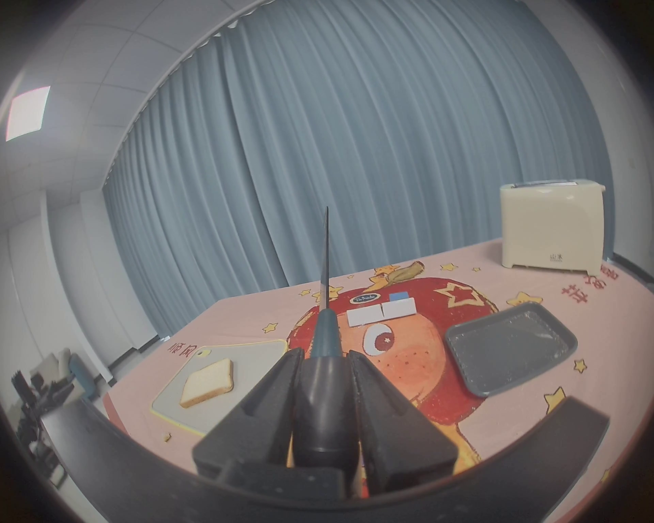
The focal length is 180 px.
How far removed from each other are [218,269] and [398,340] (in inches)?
58.18

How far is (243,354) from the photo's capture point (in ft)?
0.964

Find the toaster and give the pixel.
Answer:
[551, 224]

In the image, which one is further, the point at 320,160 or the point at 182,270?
the point at 182,270

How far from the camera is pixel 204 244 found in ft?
4.112

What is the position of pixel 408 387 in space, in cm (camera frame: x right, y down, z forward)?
(8.9, 13.7, 15.7)

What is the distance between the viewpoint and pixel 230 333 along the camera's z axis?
1.264ft

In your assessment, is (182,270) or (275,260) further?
(182,270)

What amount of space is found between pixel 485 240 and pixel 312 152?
3.710ft

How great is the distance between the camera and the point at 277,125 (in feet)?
2.783

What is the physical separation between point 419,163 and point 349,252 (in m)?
0.620

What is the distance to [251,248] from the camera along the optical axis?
1.139 meters

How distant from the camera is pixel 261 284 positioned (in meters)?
1.228

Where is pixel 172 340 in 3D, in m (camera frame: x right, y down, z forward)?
(-0.498, 0.254, 0.425)

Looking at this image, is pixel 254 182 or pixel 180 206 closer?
pixel 254 182

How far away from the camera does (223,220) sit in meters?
1.137

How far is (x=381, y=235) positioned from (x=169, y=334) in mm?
3214

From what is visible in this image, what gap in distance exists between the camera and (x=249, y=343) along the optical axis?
0.330 metres
